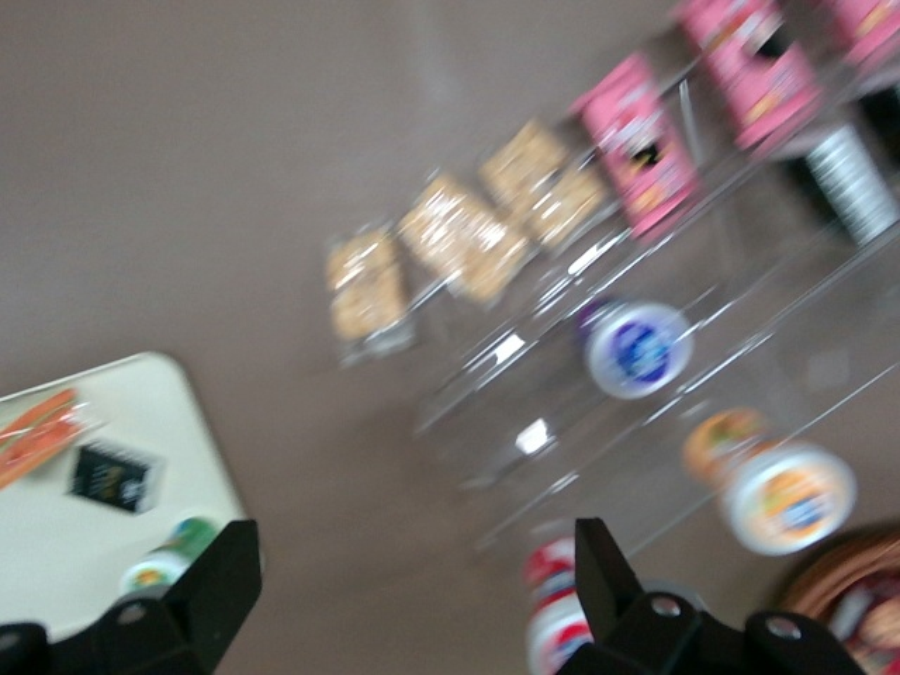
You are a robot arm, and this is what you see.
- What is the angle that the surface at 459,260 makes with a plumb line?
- ~70°
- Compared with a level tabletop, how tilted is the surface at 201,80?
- ~0°
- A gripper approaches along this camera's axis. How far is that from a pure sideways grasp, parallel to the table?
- ~79°
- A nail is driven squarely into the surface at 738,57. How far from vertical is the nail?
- ~1°
